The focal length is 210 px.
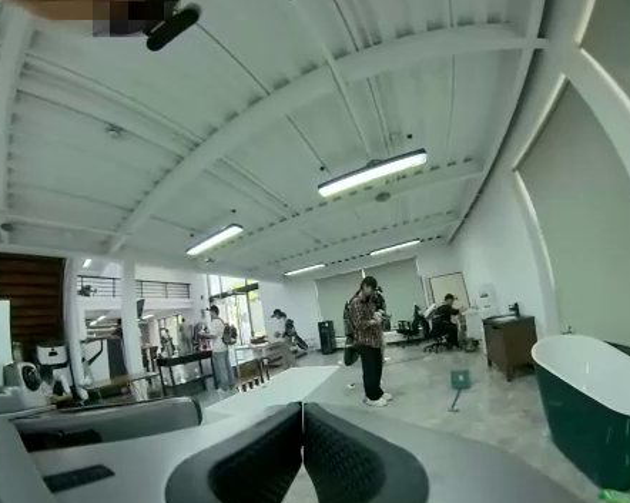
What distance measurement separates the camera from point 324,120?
1936 mm

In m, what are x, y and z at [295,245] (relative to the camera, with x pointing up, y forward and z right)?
(0.136, 4.989, -0.437)

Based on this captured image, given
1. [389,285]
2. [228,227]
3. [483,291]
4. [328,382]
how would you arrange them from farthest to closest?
[389,285] → [483,291] → [228,227] → [328,382]

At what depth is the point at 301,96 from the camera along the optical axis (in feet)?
4.897

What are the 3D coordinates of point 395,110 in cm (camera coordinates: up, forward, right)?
(135.6, 190.5, 75.4)

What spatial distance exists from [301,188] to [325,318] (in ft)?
12.033

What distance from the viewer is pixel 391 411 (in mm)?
1988

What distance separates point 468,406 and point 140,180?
14.229 ft

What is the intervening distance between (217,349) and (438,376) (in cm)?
390.3

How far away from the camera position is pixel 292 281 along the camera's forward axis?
18.619 ft

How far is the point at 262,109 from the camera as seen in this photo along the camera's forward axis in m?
1.604

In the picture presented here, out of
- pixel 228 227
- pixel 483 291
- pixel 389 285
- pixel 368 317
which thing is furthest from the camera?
pixel 389 285

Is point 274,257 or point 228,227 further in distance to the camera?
point 274,257

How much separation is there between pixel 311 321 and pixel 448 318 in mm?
3313

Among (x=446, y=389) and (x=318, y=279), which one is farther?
(x=318, y=279)

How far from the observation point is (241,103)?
5.297 ft

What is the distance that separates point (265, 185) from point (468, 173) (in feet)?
8.873

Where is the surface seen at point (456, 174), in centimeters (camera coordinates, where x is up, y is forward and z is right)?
(112.0, 272.8, 192.6)

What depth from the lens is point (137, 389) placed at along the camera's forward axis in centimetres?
241.5

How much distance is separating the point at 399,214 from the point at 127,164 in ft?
14.128

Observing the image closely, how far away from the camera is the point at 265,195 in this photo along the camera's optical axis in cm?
295.8

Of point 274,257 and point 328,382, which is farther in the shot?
point 274,257

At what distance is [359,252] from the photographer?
5.178 meters
